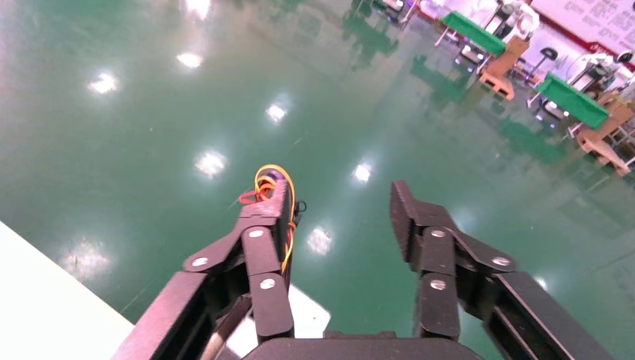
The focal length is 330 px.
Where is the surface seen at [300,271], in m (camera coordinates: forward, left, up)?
(1.394, 0.081, -0.373)

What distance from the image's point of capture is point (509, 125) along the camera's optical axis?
3.211 meters

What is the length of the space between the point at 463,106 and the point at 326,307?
2544 millimetres

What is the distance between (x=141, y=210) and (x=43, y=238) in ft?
1.033

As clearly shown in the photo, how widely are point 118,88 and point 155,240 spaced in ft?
2.968

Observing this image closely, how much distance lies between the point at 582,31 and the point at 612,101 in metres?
1.269

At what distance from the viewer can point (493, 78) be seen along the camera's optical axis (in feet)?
11.823

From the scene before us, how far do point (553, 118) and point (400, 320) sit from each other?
3.648 metres

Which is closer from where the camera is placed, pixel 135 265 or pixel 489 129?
pixel 135 265

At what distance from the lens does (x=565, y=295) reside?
1937mm

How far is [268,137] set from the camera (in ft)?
6.019

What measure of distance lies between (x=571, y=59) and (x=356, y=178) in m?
3.484

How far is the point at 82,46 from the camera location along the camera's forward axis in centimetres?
174.2

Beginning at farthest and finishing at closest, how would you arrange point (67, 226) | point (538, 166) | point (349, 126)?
1. point (538, 166)
2. point (349, 126)
3. point (67, 226)

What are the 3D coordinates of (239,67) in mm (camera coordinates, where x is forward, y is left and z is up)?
(2152, 531, 769)

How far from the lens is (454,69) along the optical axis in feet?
11.928

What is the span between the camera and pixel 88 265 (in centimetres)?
110.5

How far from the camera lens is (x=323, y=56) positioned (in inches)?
105.54

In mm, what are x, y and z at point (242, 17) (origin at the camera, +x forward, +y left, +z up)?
(2595, 618, 1325)

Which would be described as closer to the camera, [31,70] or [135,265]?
[135,265]

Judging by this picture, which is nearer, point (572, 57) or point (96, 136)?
point (96, 136)

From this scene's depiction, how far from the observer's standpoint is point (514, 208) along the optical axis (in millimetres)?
2323

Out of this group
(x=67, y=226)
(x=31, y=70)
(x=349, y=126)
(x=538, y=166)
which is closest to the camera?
(x=67, y=226)
